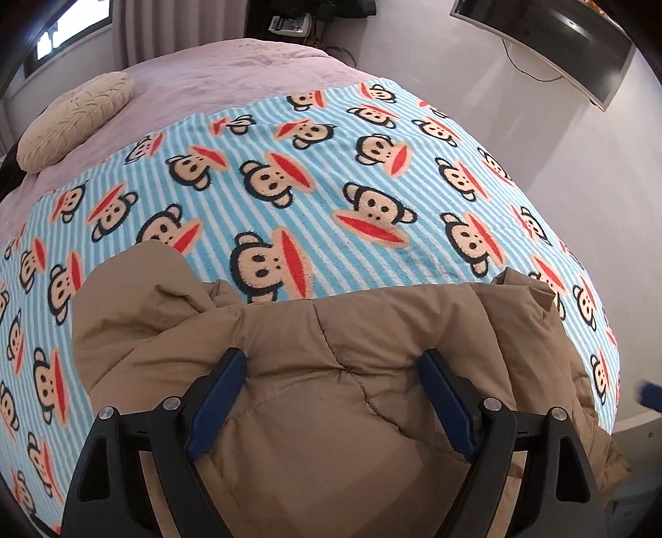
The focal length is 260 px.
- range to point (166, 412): 6.2cm
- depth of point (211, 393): 7.7cm
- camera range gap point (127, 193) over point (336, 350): 11.1cm
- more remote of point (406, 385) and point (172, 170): point (172, 170)
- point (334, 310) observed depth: 12.7cm
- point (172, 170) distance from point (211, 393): 29.3cm
